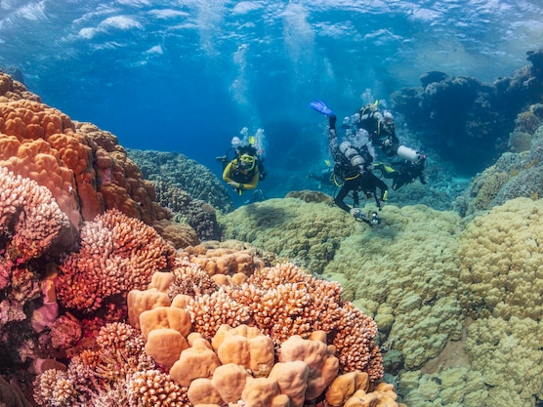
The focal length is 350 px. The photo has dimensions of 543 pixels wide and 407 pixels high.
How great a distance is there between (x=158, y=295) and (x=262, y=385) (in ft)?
4.21

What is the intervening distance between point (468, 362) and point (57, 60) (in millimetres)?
44690

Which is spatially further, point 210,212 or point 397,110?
point 397,110

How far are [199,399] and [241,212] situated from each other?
331 inches

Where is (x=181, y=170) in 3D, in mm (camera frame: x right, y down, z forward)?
(-4166, -1524, 15739)

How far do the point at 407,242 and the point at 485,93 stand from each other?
18.9 metres

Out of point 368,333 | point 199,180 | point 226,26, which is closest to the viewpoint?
point 368,333

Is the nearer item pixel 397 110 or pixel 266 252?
pixel 266 252

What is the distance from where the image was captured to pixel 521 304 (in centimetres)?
671

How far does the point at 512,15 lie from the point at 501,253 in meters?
26.0

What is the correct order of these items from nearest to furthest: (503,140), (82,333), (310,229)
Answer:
1. (82,333)
2. (310,229)
3. (503,140)

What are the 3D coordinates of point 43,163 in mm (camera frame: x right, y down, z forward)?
(-2632, -461, 3893)

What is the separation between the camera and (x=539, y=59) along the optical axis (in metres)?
18.4

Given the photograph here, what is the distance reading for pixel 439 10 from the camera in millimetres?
25840

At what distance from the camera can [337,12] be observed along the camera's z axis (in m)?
29.2

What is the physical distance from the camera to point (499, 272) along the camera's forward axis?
23.1ft

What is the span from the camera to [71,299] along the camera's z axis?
10.8 feet

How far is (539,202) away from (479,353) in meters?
3.98

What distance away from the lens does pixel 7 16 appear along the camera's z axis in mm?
25460

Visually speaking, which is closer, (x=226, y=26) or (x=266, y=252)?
(x=266, y=252)

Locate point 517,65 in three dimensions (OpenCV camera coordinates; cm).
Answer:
(2527, -1419, 3650)

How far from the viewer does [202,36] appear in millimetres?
35587

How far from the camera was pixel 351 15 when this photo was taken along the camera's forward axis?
95.9 ft
